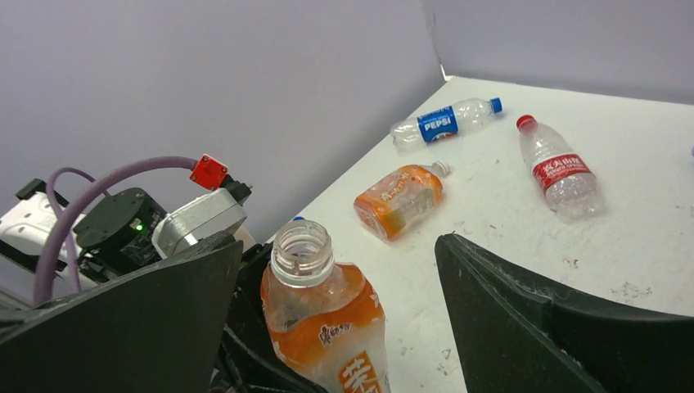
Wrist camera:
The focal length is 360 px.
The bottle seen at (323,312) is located 5.9 centimeters from the end effector's fingertips.
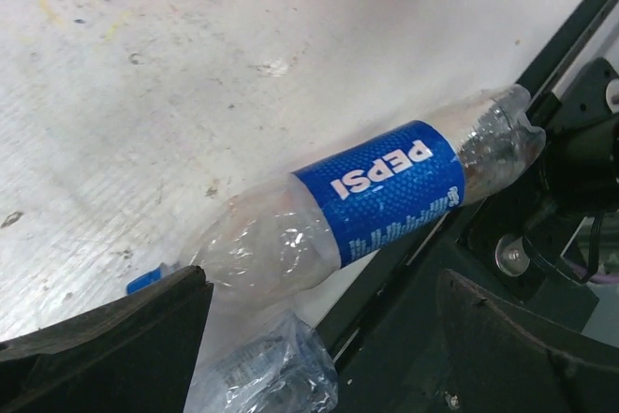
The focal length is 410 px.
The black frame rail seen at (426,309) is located 13.8 centimeters from the end effector's fingertips.
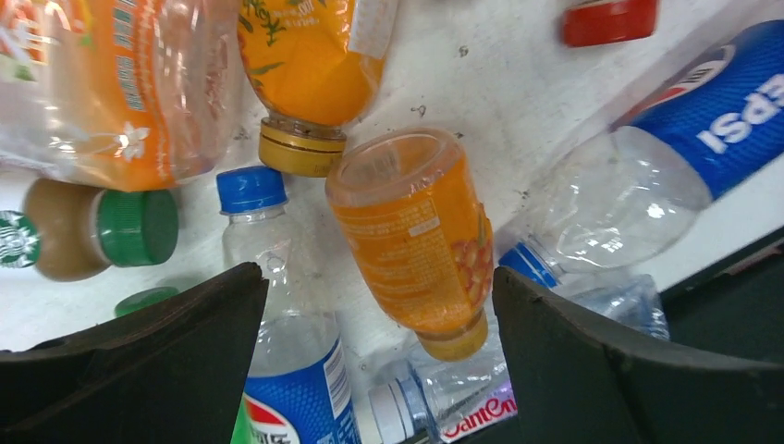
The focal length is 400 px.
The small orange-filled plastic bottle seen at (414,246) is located 2.0 centimeters from the end effector's fingertips.
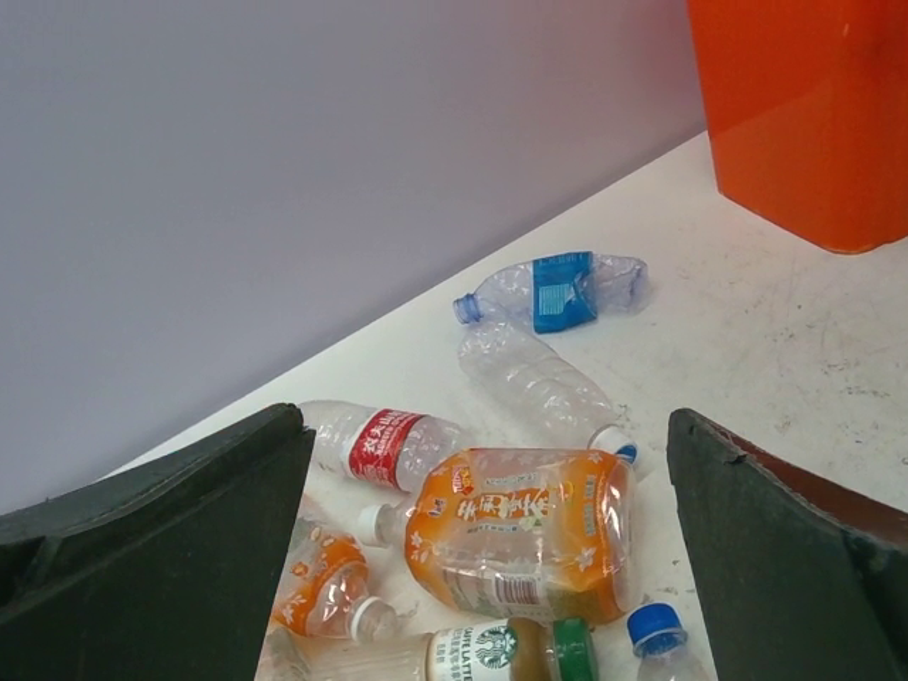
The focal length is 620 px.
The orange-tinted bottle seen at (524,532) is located 25.6 centimeters from the end effector's fingertips.
